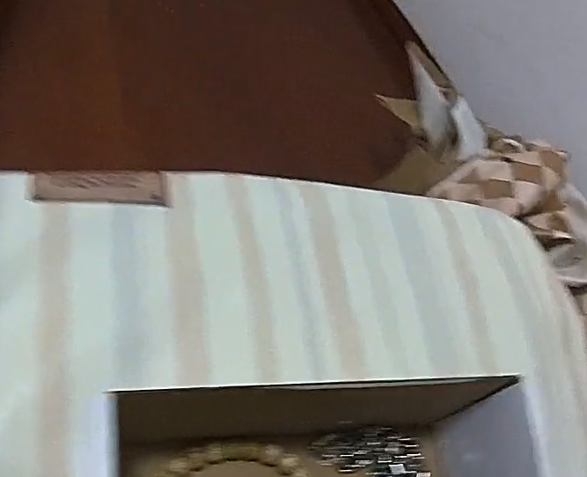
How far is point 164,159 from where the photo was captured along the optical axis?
0.889 m

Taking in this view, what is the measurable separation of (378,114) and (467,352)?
93.3 centimetres

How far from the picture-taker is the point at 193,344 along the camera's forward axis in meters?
0.243

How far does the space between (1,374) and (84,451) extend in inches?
2.00

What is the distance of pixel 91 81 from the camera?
0.947 meters

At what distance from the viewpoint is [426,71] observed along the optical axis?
0.856 metres

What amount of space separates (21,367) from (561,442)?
1.018 feet

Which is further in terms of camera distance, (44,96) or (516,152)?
(44,96)

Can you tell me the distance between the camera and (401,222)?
1.101 feet

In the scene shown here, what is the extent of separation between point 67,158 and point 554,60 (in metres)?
0.901

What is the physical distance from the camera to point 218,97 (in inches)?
40.30

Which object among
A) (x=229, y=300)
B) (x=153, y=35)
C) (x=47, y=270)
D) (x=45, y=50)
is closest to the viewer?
(x=47, y=270)

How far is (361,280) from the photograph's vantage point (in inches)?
11.79

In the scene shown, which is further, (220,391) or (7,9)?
(7,9)

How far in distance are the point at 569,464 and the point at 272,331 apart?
21.1 centimetres

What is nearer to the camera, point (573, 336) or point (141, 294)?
point (141, 294)

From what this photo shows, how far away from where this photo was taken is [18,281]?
0.229 m

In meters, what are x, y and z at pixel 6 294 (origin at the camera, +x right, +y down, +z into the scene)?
(-0.131, 0.023, 0.223)

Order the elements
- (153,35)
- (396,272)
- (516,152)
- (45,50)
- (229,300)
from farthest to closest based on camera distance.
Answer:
(153,35), (45,50), (516,152), (396,272), (229,300)

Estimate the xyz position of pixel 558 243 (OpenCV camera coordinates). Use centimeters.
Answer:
(37.1, -1.1, 68.8)

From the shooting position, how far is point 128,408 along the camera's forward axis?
0.165 m

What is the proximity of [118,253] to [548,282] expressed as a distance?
28.9 cm

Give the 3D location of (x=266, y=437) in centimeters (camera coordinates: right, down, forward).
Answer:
(-1.0, 8.6, 22.4)
